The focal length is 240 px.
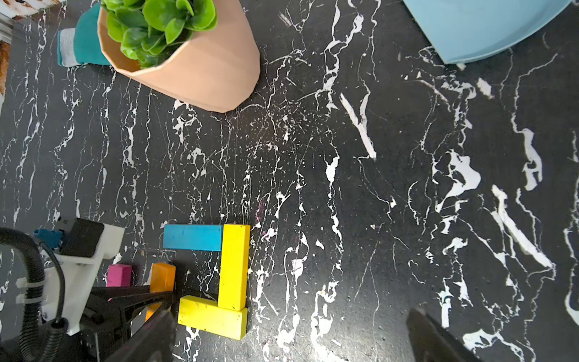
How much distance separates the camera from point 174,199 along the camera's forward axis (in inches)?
13.44

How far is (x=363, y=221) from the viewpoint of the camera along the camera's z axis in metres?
0.251

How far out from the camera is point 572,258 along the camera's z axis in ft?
0.626

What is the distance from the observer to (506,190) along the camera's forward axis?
212 mm

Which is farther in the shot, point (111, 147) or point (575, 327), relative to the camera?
point (111, 147)

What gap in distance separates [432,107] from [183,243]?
324mm

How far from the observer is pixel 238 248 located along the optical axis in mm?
280

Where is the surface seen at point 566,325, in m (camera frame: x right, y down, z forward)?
(0.227, 0.110, 0.186)

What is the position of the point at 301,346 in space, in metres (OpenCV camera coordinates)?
(0.014, 0.169, 0.255)

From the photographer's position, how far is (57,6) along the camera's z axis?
516 mm

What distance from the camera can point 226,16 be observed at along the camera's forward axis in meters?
0.224

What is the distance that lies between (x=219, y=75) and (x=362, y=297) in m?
0.260

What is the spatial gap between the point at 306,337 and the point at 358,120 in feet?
0.753

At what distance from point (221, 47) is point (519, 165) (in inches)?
11.52

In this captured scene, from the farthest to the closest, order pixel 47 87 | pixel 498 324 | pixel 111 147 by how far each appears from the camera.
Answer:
pixel 47 87, pixel 111 147, pixel 498 324

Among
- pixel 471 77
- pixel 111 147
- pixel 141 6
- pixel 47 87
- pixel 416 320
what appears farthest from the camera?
pixel 47 87

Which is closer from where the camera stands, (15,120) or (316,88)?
(316,88)

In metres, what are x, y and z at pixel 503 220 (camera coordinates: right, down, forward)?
(0.194, 0.033, 0.210)

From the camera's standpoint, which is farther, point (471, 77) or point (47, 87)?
point (47, 87)

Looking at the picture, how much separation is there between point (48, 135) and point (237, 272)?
0.478 m

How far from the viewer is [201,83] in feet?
0.800

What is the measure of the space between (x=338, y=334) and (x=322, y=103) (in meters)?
0.239

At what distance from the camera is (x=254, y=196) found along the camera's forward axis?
0.299 metres
